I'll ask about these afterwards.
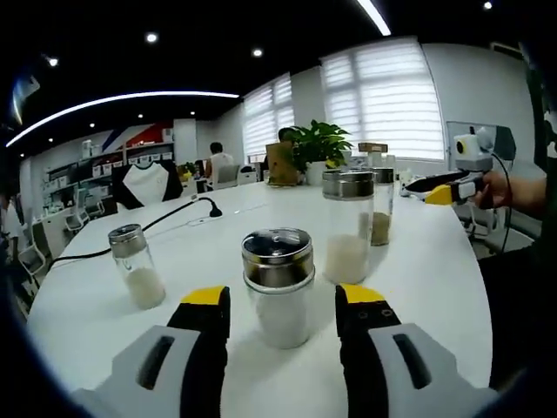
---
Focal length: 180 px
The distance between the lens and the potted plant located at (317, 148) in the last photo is 90.1 centimetres.
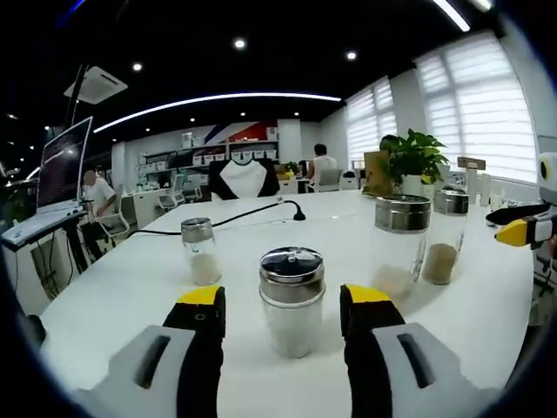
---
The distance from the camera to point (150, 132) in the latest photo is 403.7 centimetres.
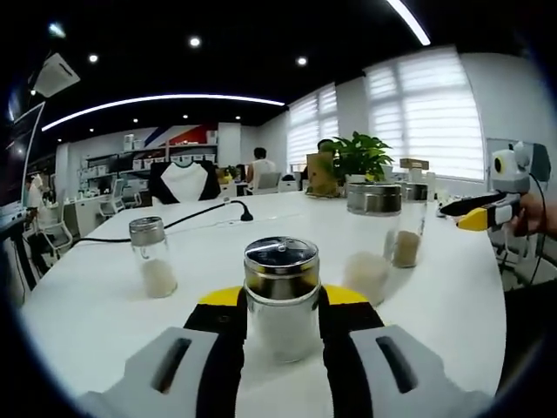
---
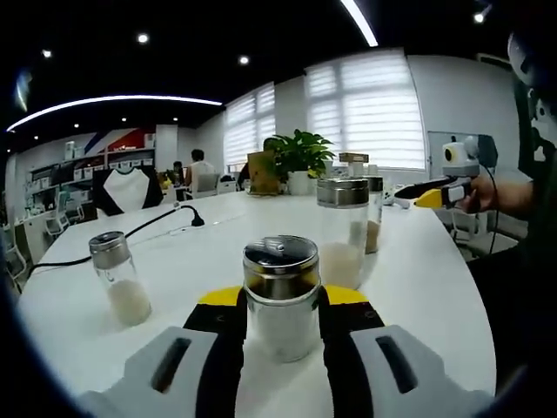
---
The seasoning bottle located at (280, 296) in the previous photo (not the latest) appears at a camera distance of 8.7 centimetres.
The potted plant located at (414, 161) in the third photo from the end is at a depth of 67.6 centimetres.
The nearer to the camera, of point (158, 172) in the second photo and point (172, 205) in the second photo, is point (172, 205) in the second photo.
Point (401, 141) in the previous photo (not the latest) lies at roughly 199.5 centimetres from the camera.
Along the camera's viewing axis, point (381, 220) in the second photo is 13.9 centimetres out.
